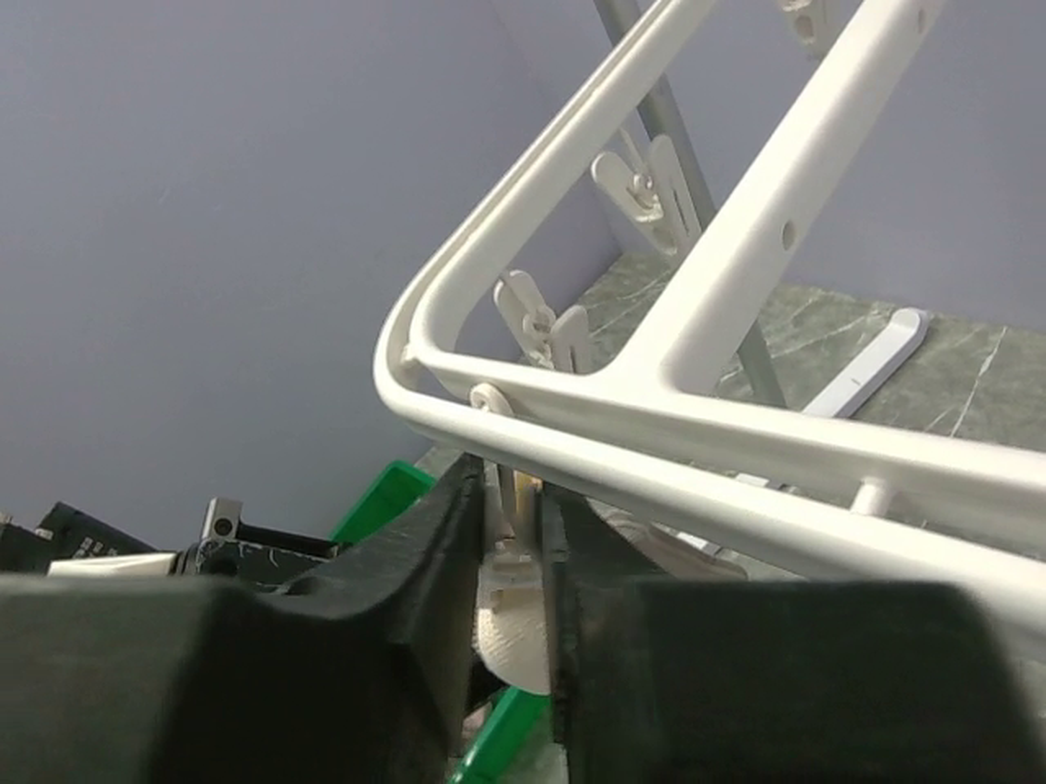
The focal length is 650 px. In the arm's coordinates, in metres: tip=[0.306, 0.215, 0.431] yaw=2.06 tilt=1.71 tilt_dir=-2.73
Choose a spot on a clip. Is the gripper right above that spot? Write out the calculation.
Clip: at (523, 530)
Where the gripper would land: (512, 468)
Offset right in the picture ≈ 0.007 m
Offset up in the picture ≈ -0.022 m
Picture right, in the arm's axes = (cos(yaw), sin(yaw)) = (cos(2.06), sin(2.06)) = (-0.470, 0.883)
Picture up, in the arm's axes = (-sin(yaw), cos(yaw)) = (-0.883, -0.470)
Move = offset right × picture right + offset up × picture up = 0.007 × (-0.470, 0.883) + (-0.022) × (-0.883, -0.470) = (0.016, 0.017) m
Goal = tip + move = (0.306, 0.215) + (0.016, 0.017) = (0.322, 0.232) m
Distance to move = √(0.016² + 0.017²) = 0.023 m
Lined up (within 0.02 m)? 0.023 ≥ 0.02, so no
